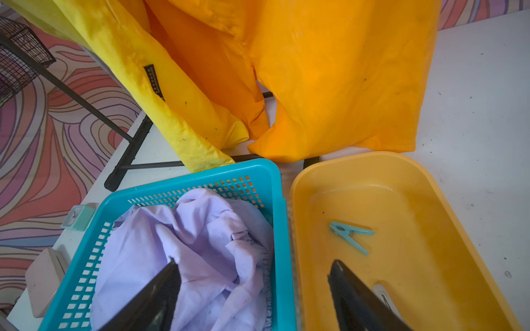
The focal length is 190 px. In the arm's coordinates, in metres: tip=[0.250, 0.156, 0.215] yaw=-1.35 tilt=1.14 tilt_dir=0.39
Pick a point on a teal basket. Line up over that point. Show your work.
Teal basket: at (283, 258)
Spot straight below the gripper: (300, 294)
Gap right in the image ≈ -0.009 m
Gap up in the image ≈ 0.027 m
Image right, in the arm's axes = (cos(yaw), sin(yaw)) = (cos(-1.35), sin(-1.35)) = (0.219, -0.976)
Image up, in the arm's axes = (-sin(yaw), cos(yaw)) = (0.976, 0.219)
Move = gap right · image right + gap up · image up = -0.009 · (0.219, -0.976) + 0.027 · (0.976, 0.219) = (0.024, 0.015) m
Goal = tip + move = (0.250, 0.156) + (0.024, 0.015) = (0.274, 0.171) m
Length of the move = √(0.024² + 0.015²) = 0.028 m
Lined up before moving (within 0.02 m)? 0.028 ≥ 0.02, so no
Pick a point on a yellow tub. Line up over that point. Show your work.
Yellow tub: at (430, 186)
Spot straight below the gripper: (300, 294)
Gap right in the image ≈ 0.160 m
Gap up in the image ≈ 0.095 m
Image right, in the arm's axes = (cos(yaw), sin(yaw)) = (cos(-1.35), sin(-1.35)) = (0.219, -0.976)
Image up, in the arm's axes = (-sin(yaw), cos(yaw)) = (0.976, 0.219)
Move = gap right · image right + gap up · image up = 0.160 · (0.219, -0.976) + 0.095 · (0.976, 0.219) = (0.128, -0.135) m
Goal = tip + move = (0.250, 0.156) + (0.128, -0.135) = (0.378, 0.021) m
Length of the move = √(0.128² + (-0.135)²) = 0.186 m
Lined up before moving (within 0.02 m)? 0.186 ≥ 0.02, so no
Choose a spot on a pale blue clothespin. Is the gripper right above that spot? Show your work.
Pale blue clothespin: at (346, 231)
Spot straight below the gripper: (300, 294)
Gap right in the image ≈ 0.065 m
Gap up in the image ≈ 0.074 m
Image right, in the arm's axes = (cos(yaw), sin(yaw)) = (cos(-1.35), sin(-1.35)) = (0.219, -0.976)
Image up, in the arm's axes = (-sin(yaw), cos(yaw)) = (0.976, 0.219)
Move = gap right · image right + gap up · image up = 0.065 · (0.219, -0.976) + 0.074 · (0.976, 0.219) = (0.086, -0.047) m
Goal = tip + move = (0.250, 0.156) + (0.086, -0.047) = (0.336, 0.109) m
Length of the move = √(0.086² + (-0.047)²) = 0.098 m
Lined up (within 0.02 m)? 0.098 ≥ 0.02, so no
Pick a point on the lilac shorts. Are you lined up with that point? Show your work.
Lilac shorts: at (201, 243)
Spot straight below the gripper: (300, 294)
Gap right in the image ≈ -0.129 m
Gap up in the image ≈ 0.056 m
Image right, in the arm's axes = (cos(yaw), sin(yaw)) = (cos(-1.35), sin(-1.35)) = (0.219, -0.976)
Image up, in the arm's axes = (-sin(yaw), cos(yaw)) = (0.976, 0.219)
Move = gap right · image right + gap up · image up = -0.129 · (0.219, -0.976) + 0.056 · (0.976, 0.219) = (0.026, 0.138) m
Goal = tip + move = (0.250, 0.156) + (0.026, 0.138) = (0.276, 0.294) m
Length of the move = √(0.026² + 0.138²) = 0.140 m
Lined up (within 0.02 m)? 0.140 ≥ 0.02, so no
